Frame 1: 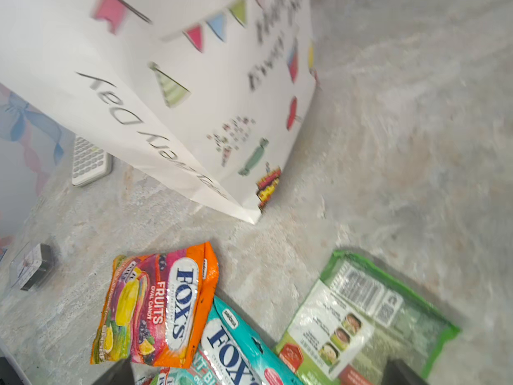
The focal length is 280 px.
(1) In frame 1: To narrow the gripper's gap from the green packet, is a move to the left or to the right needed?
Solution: Right
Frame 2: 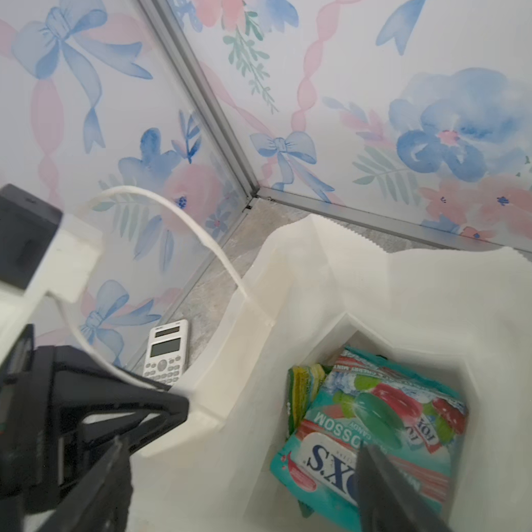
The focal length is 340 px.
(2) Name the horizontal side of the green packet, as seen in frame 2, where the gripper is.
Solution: Left
